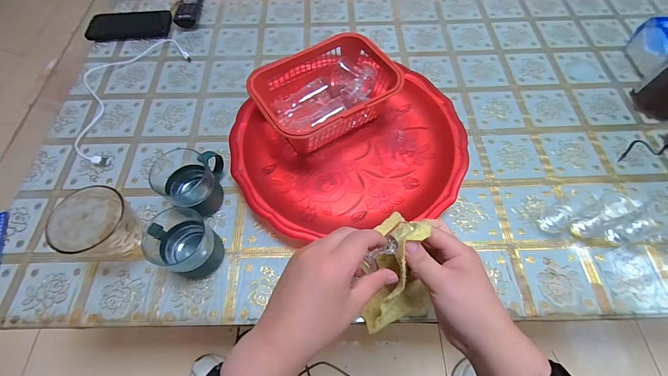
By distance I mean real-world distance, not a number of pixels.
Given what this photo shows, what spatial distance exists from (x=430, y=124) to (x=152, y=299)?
0.487m

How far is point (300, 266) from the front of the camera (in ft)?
0.837

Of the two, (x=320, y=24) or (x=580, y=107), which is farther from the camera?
(x=320, y=24)

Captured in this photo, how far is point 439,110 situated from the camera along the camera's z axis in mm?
515

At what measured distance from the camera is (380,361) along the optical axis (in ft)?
2.490

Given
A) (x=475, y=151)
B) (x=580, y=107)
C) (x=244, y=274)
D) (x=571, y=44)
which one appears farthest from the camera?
(x=571, y=44)

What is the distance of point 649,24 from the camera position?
23.38 inches

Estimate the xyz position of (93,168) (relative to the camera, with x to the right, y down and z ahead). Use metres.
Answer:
(-0.387, -0.031, 0.495)

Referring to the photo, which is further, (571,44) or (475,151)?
(571,44)

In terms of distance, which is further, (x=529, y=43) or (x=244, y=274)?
(x=529, y=43)

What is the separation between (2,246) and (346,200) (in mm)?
494

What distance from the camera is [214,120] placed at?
0.546m

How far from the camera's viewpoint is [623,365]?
0.764 m

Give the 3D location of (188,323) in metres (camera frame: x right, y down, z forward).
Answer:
(-0.185, 0.173, 0.392)

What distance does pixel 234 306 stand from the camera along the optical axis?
40.2cm

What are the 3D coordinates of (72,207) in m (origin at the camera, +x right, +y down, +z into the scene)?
(-0.317, 0.024, 0.374)

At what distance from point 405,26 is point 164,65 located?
20.12 inches

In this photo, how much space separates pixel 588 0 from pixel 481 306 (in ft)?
2.853

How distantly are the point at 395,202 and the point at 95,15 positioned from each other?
744 millimetres

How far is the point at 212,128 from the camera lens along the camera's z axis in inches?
21.16

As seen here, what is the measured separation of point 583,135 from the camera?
533mm

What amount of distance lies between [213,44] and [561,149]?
0.690 metres

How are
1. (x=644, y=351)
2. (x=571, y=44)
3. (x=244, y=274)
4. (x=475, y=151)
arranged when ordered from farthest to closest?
(x=644, y=351) > (x=571, y=44) > (x=475, y=151) > (x=244, y=274)
